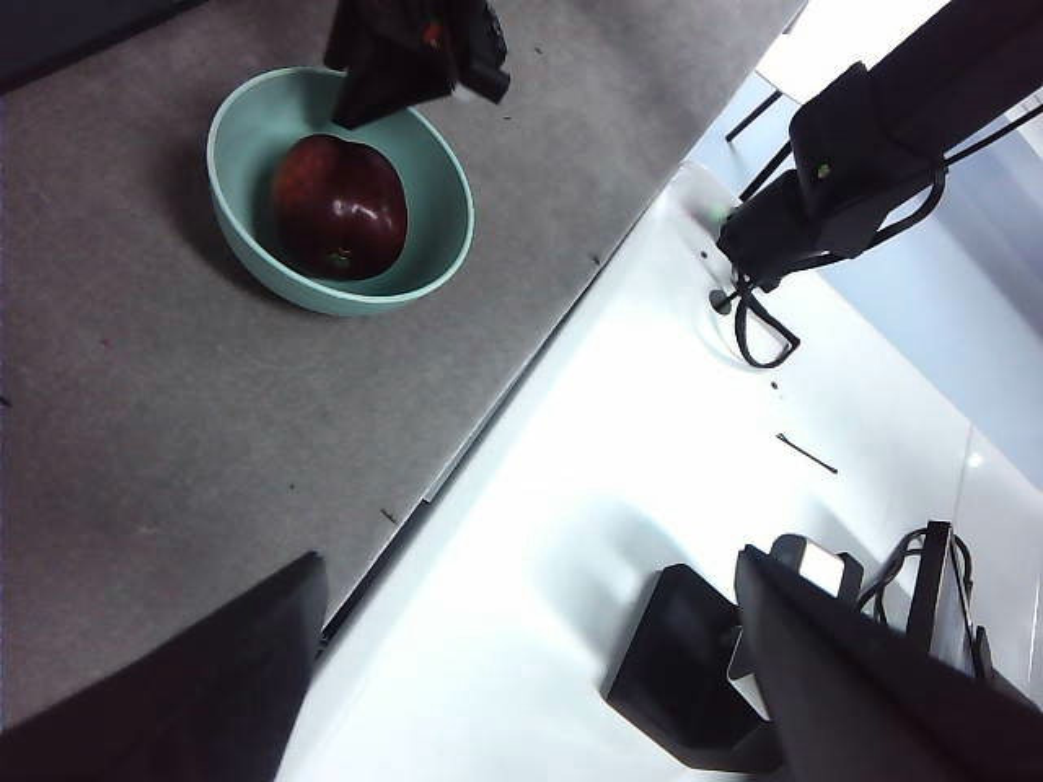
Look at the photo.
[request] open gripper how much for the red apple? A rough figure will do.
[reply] 0.06 m
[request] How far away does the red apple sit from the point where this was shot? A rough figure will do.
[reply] 0.33 m
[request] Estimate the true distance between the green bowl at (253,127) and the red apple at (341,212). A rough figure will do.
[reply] 0.07 m
